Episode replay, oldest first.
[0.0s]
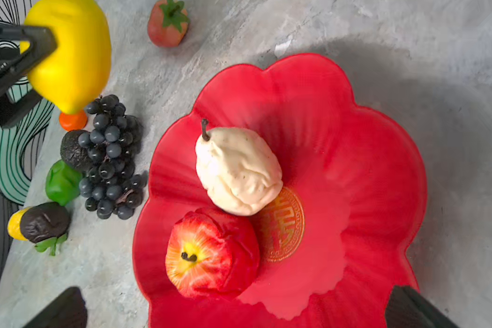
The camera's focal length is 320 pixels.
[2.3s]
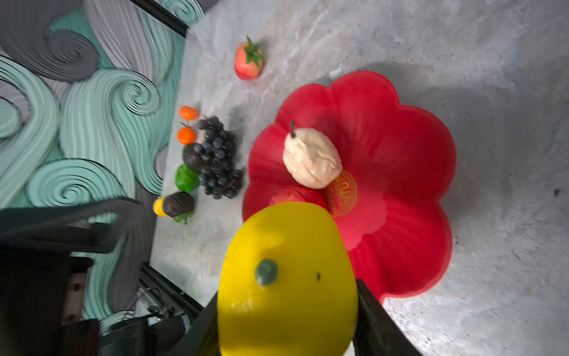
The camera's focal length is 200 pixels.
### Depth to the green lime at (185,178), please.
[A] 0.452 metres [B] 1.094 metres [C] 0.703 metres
A

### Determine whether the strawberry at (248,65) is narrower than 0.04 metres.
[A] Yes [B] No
B

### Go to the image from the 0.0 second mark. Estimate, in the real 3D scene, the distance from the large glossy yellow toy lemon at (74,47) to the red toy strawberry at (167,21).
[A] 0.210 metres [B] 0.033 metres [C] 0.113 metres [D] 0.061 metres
A

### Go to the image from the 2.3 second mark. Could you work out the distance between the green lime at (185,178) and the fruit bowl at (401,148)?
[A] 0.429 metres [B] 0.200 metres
A

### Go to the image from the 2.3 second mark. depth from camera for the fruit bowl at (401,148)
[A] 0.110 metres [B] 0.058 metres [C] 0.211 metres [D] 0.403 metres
C

